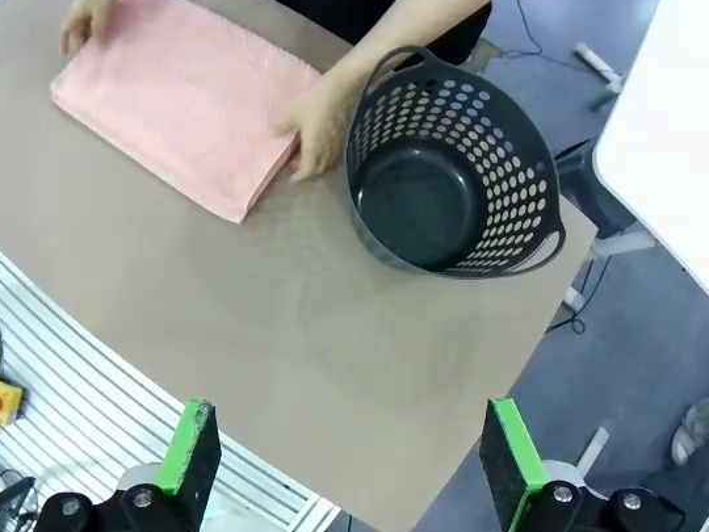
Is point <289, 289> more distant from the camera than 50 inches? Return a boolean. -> False
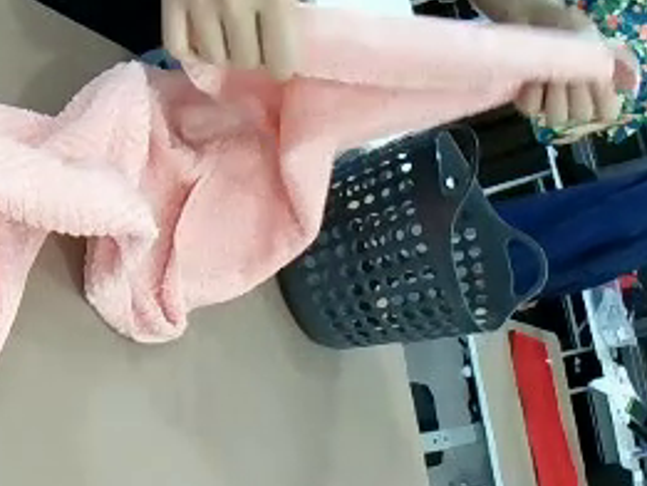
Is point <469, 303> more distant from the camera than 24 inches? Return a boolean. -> True
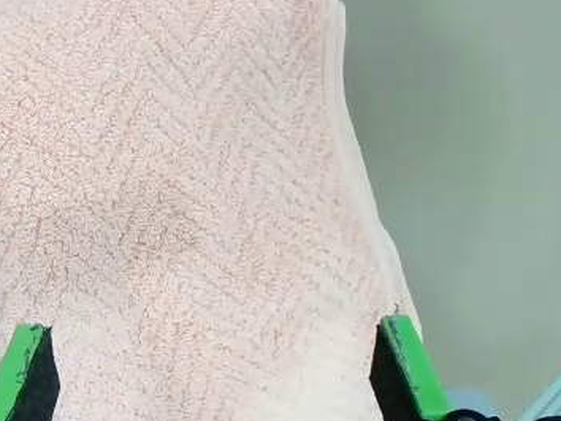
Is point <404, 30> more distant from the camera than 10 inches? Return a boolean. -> True
